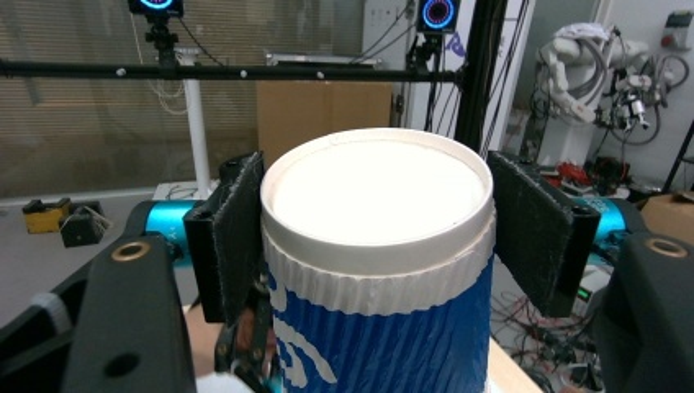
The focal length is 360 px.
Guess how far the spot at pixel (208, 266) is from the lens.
about 0.08 metres
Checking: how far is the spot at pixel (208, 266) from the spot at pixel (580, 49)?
about 3.11 metres
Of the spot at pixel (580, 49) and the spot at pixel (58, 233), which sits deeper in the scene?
the spot at pixel (580, 49)
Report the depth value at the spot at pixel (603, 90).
about 2.70 metres
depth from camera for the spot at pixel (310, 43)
about 2.23 metres
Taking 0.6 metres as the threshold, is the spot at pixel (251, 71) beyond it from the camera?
yes
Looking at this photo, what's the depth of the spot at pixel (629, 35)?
about 2.80 metres
